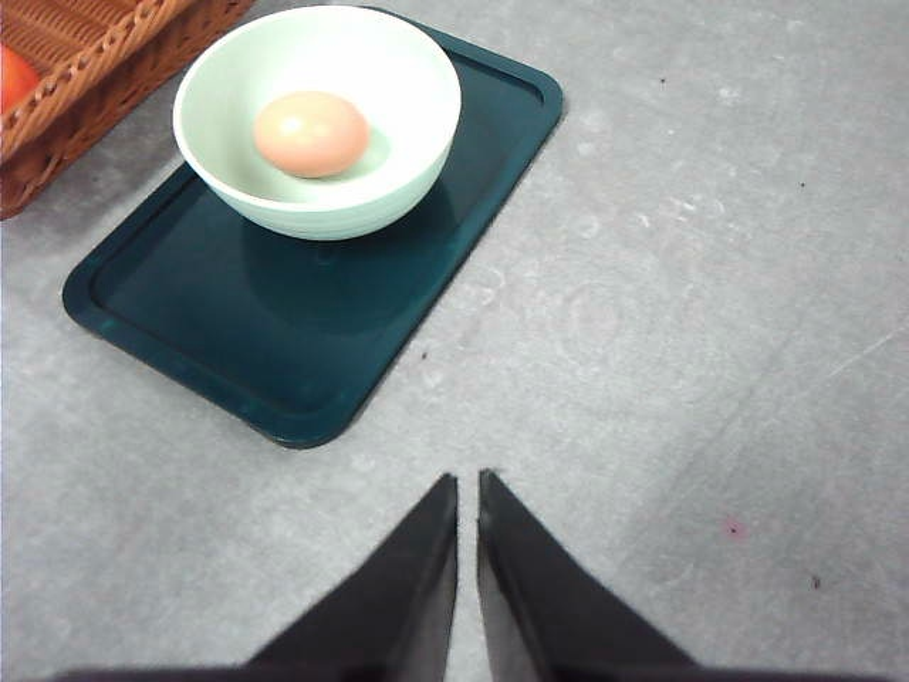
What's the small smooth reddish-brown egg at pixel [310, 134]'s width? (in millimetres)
The small smooth reddish-brown egg at pixel [310, 134] has a width of 56 mm.
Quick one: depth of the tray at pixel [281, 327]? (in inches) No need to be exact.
The camera sees the tray at pixel [281, 327] at a depth of 12 in.
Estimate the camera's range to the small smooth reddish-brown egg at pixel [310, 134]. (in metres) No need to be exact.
The distance between the lens and the small smooth reddish-brown egg at pixel [310, 134] is 0.32 m.
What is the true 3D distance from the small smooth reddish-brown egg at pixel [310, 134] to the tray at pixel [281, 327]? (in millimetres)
The vector from the small smooth reddish-brown egg at pixel [310, 134] to the tray at pixel [281, 327] has a length of 96 mm.
